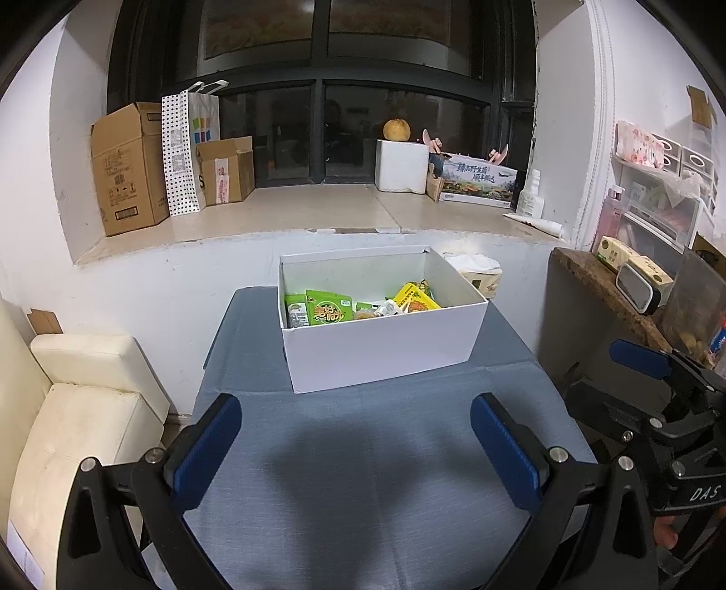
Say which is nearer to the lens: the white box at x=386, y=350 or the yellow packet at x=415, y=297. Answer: the white box
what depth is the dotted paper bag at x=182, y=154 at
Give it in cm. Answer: approximately 59.5 centimetres
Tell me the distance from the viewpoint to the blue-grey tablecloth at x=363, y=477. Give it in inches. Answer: approximately 11.2 inches
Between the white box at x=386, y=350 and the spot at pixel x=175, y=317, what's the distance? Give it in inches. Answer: approximately 22.6 inches
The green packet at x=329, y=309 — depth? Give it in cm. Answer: approximately 43.9 centimetres
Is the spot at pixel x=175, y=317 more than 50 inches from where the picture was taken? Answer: no
